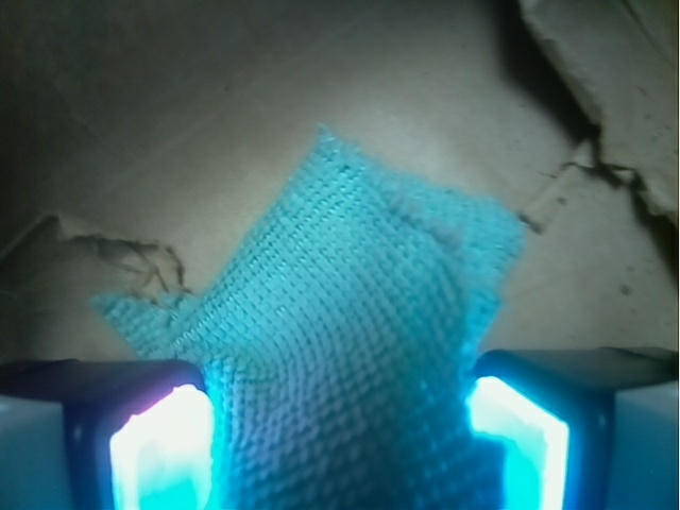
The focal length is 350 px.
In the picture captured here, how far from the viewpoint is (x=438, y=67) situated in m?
0.094

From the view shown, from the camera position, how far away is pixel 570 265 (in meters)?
0.081

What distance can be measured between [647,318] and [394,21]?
0.102 m

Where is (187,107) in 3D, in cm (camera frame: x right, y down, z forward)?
(-3.5, -3.9, 8.9)

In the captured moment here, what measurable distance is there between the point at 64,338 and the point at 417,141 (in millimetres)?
104

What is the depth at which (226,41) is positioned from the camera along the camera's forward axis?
89mm

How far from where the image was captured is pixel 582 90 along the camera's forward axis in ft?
0.268

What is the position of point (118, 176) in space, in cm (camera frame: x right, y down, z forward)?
(-5.3, -2.1, 8.8)

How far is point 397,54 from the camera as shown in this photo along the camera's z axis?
9.5 cm

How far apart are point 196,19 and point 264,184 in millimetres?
45

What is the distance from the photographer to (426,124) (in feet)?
0.296

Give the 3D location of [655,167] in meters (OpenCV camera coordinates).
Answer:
(0.087, -0.024, 0.082)

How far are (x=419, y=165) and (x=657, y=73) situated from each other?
8.0 cm

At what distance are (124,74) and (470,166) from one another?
9.0 cm

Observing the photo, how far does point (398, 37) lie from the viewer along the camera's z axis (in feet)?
0.314

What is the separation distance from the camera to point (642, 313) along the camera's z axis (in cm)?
7.7

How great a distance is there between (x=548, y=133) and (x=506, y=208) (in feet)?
0.084

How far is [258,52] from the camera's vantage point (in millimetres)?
91
